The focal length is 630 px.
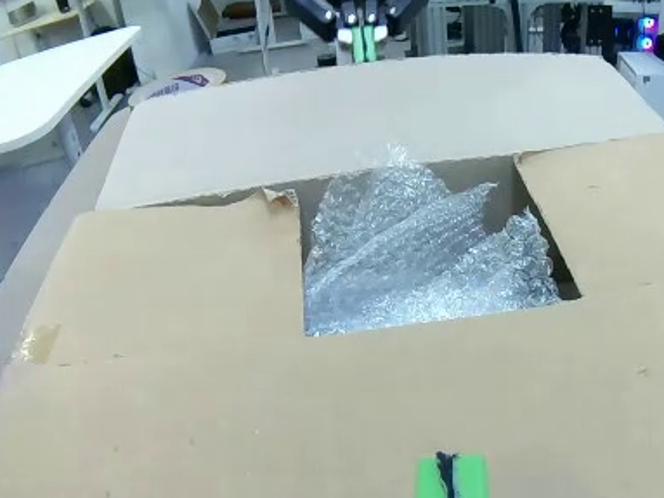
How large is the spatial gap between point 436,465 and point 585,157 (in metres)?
0.230

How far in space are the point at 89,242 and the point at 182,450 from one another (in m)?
0.158

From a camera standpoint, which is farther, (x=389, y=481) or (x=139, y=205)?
(x=139, y=205)

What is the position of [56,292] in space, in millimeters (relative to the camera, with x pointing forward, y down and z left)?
(273, 17, 129)

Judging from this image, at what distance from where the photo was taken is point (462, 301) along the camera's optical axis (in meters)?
0.241

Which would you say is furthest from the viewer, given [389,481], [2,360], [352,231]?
[2,360]

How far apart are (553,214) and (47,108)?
0.873 m

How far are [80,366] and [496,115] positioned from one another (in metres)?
0.262

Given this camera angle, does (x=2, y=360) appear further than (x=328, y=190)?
Yes

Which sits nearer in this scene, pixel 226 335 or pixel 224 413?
pixel 224 413

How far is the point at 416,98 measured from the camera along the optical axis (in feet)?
1.244

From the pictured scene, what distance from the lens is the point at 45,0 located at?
11.327ft

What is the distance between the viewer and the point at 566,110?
353 mm

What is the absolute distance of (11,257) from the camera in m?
2.303

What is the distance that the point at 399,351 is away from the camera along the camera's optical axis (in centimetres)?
21.0

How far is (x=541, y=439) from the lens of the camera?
0.558 feet

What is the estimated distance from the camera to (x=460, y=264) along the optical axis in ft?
0.847

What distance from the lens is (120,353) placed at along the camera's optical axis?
232 mm

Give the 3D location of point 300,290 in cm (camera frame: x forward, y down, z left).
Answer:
(25.2, 1.7, 1.3)

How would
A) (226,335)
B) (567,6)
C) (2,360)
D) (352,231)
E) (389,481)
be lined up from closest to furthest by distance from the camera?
(389,481)
(226,335)
(352,231)
(2,360)
(567,6)

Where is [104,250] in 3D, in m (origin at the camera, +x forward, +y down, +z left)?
(0.297, -0.001, 0.112)

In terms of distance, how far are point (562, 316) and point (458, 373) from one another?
1.82 inches

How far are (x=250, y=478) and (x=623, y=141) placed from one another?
26.6 cm
